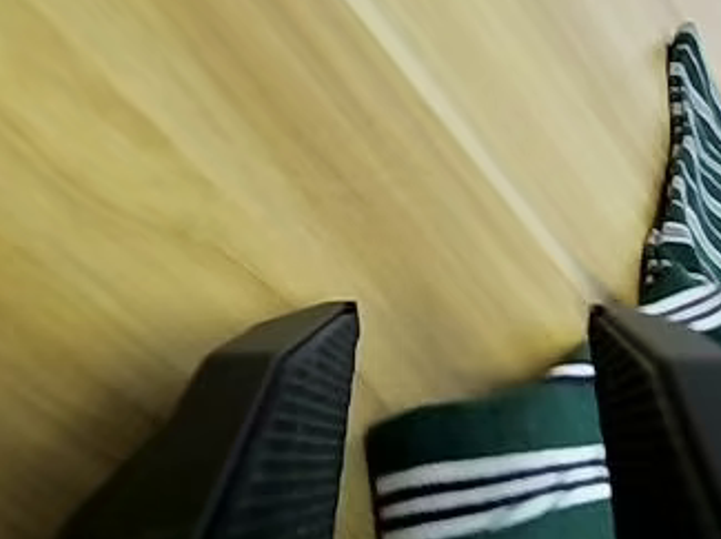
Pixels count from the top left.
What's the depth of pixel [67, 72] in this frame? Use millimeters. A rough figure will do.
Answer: 91 millimeters.
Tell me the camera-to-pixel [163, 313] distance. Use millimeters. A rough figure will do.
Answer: 90 millimeters.
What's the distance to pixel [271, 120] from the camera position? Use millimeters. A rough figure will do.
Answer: 112 millimeters.
